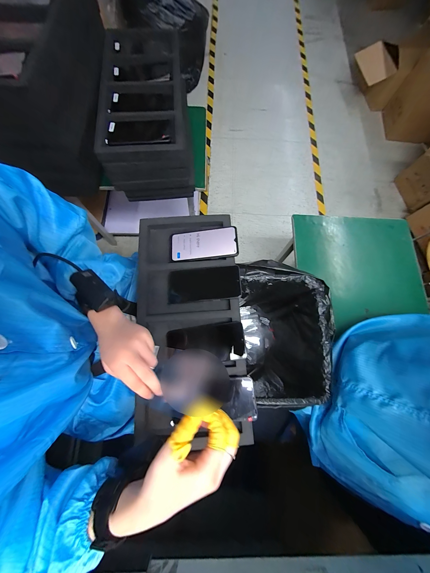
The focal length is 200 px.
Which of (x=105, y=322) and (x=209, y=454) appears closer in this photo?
(x=209, y=454)

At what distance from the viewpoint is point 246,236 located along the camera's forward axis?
120.0 cm

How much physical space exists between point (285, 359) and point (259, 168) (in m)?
1.246

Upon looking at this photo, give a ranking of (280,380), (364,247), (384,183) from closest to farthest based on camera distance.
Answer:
(280,380) < (364,247) < (384,183)

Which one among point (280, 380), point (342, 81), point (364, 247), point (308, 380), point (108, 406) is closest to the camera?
point (108, 406)

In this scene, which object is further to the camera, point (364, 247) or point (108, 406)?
point (364, 247)

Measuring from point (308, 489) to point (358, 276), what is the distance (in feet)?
2.700

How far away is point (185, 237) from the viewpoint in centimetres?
48.3

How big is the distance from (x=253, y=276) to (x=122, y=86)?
66.5cm

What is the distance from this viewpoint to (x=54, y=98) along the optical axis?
487 millimetres

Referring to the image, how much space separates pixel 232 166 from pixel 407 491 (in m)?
1.566

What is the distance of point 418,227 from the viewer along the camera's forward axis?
1.123m

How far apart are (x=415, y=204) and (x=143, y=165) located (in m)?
1.583

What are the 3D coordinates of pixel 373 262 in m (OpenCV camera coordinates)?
(0.506, -0.078, 0.638)

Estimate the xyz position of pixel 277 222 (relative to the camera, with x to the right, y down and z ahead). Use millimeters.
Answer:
(389, -397, 1234)

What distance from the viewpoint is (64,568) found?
0.650 ft

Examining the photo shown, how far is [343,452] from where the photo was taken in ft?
1.498

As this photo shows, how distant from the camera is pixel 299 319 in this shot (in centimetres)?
58.3

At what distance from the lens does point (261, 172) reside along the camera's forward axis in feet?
4.381

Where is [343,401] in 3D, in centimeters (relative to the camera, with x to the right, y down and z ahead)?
(26.7, 23.9, 41.3)

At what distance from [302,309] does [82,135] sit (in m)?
0.753

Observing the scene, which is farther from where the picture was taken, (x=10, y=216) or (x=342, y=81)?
(x=342, y=81)

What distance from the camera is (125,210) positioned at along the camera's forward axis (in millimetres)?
1148
